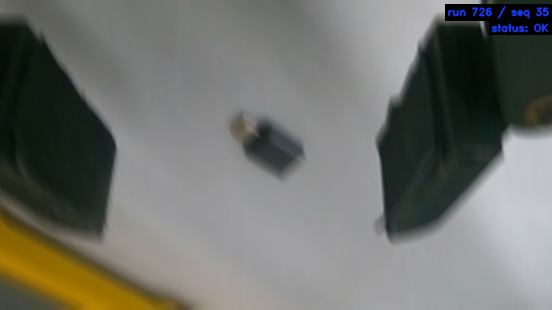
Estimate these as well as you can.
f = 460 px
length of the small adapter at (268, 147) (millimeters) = 25
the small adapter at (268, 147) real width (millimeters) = 15
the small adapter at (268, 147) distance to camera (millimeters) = 171
